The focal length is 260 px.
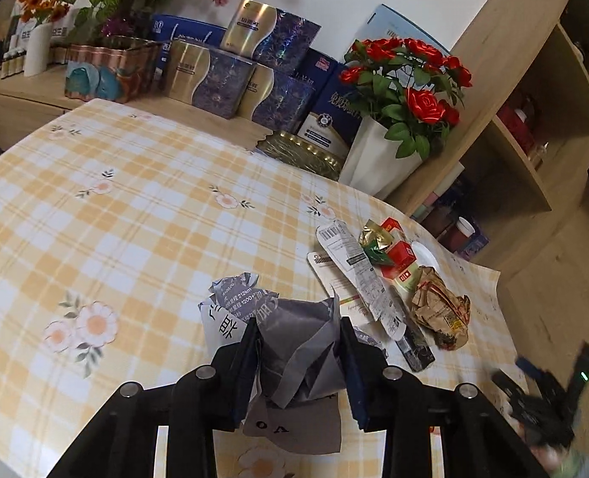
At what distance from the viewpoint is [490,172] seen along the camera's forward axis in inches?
31.16

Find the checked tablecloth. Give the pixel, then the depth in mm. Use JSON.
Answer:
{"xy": [129, 237], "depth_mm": 230}

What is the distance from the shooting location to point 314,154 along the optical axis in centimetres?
70.6

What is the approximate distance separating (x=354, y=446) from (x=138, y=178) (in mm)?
391

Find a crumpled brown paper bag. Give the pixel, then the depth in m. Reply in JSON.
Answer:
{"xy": [442, 309], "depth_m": 0.318}

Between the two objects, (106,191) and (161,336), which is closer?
(161,336)

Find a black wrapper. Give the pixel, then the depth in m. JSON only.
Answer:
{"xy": [416, 348], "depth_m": 0.287}

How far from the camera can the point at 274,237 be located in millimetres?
336

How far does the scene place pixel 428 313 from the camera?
323 mm

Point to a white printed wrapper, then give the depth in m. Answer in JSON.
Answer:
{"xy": [359, 267], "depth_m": 0.318}

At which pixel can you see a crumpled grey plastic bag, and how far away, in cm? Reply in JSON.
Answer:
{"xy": [295, 343], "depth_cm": 10.0}

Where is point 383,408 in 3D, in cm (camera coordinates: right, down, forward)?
(2.5, 4.7, 5.9)

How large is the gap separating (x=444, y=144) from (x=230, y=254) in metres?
0.52

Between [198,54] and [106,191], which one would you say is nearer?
[106,191]

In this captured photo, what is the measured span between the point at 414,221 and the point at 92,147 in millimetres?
674

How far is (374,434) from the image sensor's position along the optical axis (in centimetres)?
19.8

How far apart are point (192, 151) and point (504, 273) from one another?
95.3 cm

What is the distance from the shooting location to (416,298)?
342mm

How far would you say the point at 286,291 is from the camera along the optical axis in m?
0.28

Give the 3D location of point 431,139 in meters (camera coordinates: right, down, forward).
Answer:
(0.283, -0.213, 0.465)

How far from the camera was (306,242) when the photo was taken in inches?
14.23

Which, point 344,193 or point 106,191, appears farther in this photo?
point 344,193
